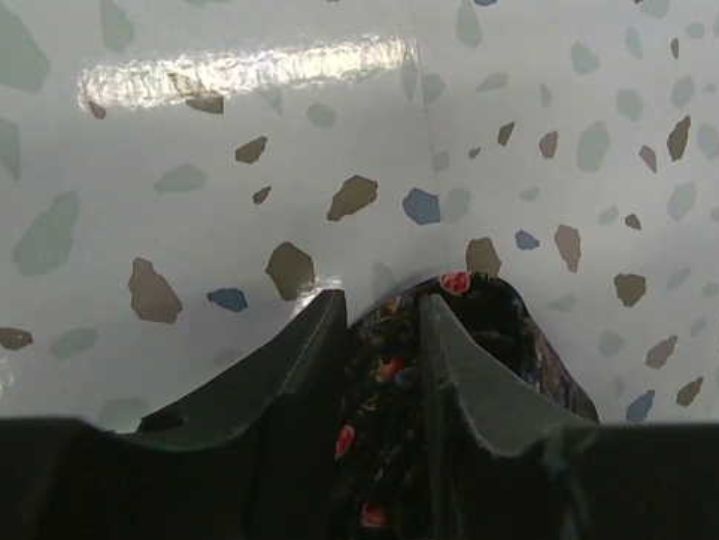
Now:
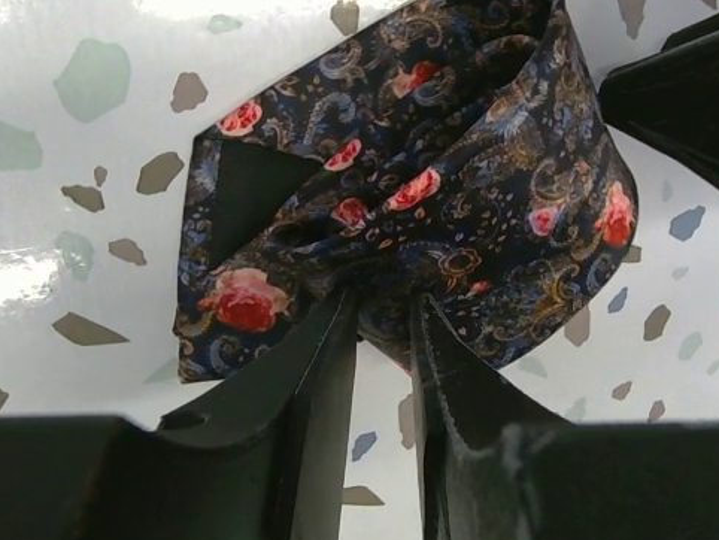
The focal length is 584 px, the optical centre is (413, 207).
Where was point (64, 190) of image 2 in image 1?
hidden
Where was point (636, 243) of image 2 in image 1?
hidden
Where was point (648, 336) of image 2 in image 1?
hidden
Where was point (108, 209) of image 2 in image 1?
hidden
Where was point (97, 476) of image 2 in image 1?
on the gripper
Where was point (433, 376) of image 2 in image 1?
on the gripper
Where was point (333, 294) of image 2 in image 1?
moved
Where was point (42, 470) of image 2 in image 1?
on the gripper
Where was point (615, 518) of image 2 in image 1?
on the gripper
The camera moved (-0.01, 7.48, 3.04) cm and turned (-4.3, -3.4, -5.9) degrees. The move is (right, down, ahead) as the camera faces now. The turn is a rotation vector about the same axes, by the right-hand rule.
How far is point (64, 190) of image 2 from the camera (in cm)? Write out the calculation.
Match in image 1: hidden, so can't triangulate
Depth by eye ≈ 14.7 cm
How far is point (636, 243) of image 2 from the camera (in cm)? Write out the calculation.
Match in image 1: hidden, so can't triangulate
Depth by eye ≈ 22.2 cm
